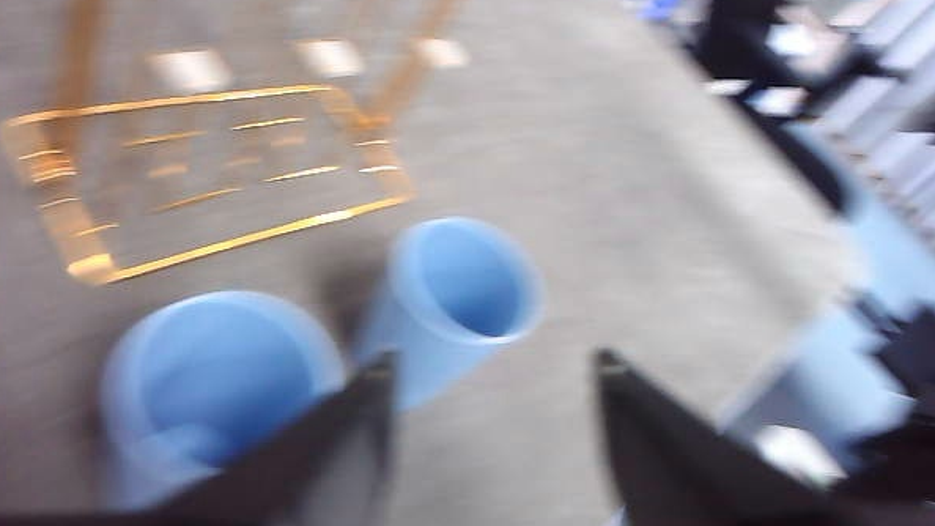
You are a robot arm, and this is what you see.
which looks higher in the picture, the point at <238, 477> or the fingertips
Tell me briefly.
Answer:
The fingertips are higher in the picture.
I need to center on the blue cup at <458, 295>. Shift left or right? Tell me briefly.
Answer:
I'd say left.
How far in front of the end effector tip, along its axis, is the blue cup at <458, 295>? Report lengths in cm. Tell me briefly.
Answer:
Roughly 28.9 centimetres ahead of the tips.
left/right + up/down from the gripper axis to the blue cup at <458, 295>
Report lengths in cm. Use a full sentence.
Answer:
It's 2.4 centimetres to the left and 12.3 centimetres down in the gripper's frame.
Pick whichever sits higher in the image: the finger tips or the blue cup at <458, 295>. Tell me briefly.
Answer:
The blue cup at <458, 295> is higher in the image.
